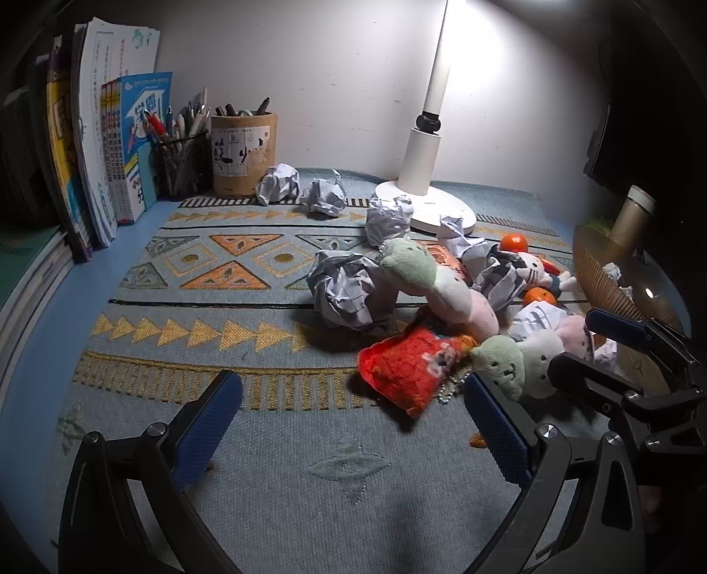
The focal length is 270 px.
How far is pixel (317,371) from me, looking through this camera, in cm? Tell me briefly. The z-distance from the camera to pixel (317,371) is 17.3 centimeters.
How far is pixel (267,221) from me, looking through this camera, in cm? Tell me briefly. The z-distance from the camera to pixel (267,221) is 30.7 centimeters.
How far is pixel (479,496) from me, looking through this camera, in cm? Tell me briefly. The z-distance from the camera to pixel (479,496) is 11.5 centimeters.
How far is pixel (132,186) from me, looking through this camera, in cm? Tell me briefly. The z-distance from the camera to pixel (132,186) is 25.5 centimeters.
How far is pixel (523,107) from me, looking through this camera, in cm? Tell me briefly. The z-distance from the camera to pixel (523,107) is 34.8 centimeters.
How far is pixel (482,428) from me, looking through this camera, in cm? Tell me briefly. The z-distance from the camera to pixel (482,428) is 8.6 centimeters.
